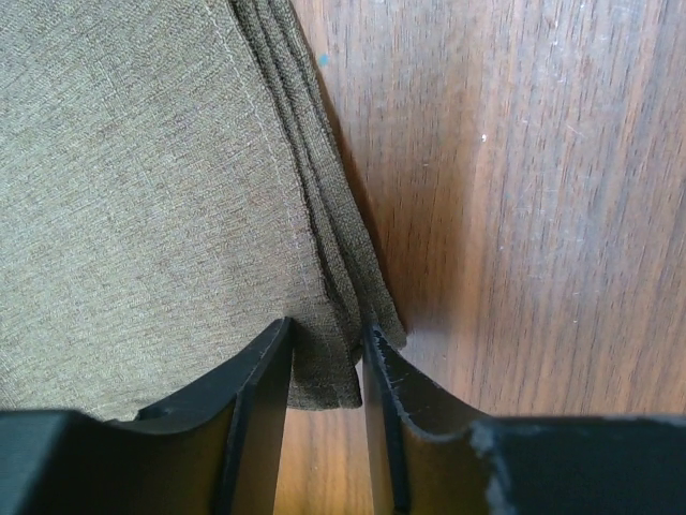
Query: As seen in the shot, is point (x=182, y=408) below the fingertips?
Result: Yes.
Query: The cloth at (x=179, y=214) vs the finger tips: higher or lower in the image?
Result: Higher.
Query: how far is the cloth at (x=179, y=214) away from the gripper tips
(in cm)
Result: Around 6.9 cm.
